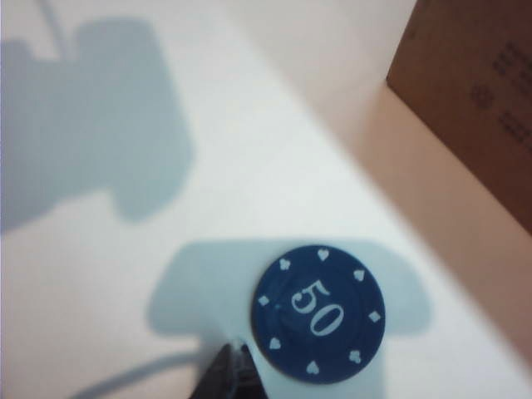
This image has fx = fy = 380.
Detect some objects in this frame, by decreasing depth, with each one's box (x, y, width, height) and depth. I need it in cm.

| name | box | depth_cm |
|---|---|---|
| dark blue poker chip | [251, 245, 134, 139] | 11.1 |
| brown cardboard box | [387, 0, 145, 233] | 10.5 |

